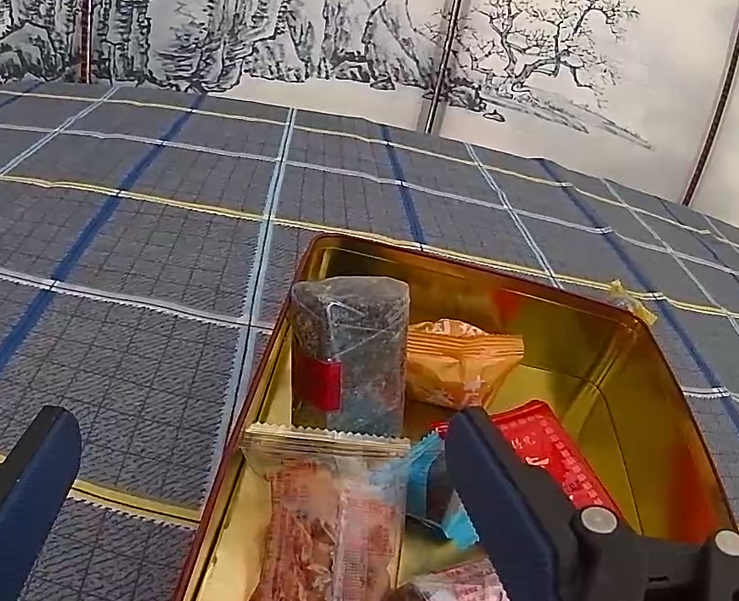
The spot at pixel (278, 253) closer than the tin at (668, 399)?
no
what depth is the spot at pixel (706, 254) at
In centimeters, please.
It's roughly 53.3 cm from the lens.
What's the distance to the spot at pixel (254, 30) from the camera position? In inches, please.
24.0 in or so.
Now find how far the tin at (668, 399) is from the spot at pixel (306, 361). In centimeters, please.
Just about 16.4 cm.
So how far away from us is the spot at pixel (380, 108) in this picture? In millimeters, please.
704 mm or so.
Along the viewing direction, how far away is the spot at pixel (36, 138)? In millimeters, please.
The camera is 369 mm from the spot at pixel (36, 138).
